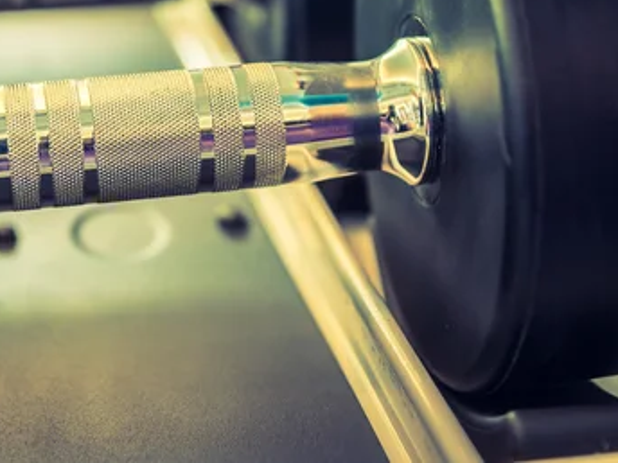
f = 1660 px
Please tell me the depth of the dumbbell shaft near (144,135) as seen from the camera. Roughly is fine. Estimated at 399 mm.
Find the distance between the knurled grip near (146,135) and the camera. Roughly is fine. About 399 mm from the camera.
From this vantage point, how far off is the surface at (169,304)? Roughly is fine. 458 mm.
distance from the surface at (40,183) to the knurled grip near (146,135)? Roughly is fine. Somewhere around 28 mm.
how far away is the surface at (173,117) from the camera in this shot
Roughly is fine. 402 mm.
